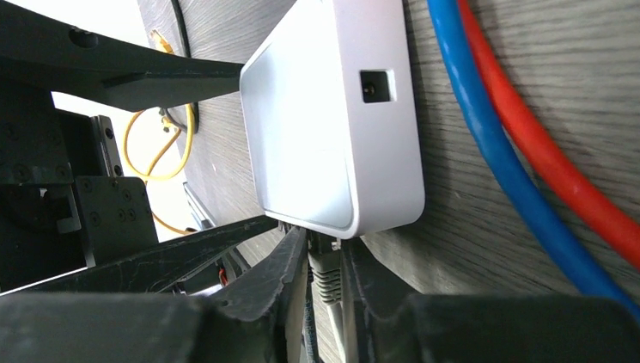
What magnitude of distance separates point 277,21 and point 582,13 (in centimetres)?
13.9

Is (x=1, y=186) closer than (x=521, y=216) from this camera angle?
No

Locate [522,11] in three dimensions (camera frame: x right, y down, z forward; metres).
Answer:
(0.041, -0.035, 0.075)

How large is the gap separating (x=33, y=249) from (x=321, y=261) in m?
0.11

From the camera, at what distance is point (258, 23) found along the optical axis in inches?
7.84

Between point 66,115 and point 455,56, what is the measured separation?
0.18 metres

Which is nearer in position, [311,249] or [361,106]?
[361,106]

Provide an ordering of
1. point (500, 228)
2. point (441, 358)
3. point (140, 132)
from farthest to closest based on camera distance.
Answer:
point (140, 132)
point (500, 228)
point (441, 358)

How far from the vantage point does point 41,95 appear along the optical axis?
0.15 m

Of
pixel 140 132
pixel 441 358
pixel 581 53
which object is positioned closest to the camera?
pixel 441 358

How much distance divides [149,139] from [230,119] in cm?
51.5

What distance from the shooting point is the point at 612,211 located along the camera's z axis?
2.62 inches

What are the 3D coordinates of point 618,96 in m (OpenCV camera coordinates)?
(0.053, -0.015, 0.064)

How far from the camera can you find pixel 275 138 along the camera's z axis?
0.479 ft

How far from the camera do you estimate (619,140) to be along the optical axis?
65 millimetres

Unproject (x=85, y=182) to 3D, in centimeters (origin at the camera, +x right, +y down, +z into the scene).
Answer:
(-10.0, 0.1, 16.0)

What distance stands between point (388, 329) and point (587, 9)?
0.07 metres

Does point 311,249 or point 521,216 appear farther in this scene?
point 311,249

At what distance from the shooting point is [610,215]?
6.7 centimetres

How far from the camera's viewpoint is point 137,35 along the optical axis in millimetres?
689

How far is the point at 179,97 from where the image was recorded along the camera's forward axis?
19.3 cm

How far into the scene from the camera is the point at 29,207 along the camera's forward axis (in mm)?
145

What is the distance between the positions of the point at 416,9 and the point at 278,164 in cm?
7.5
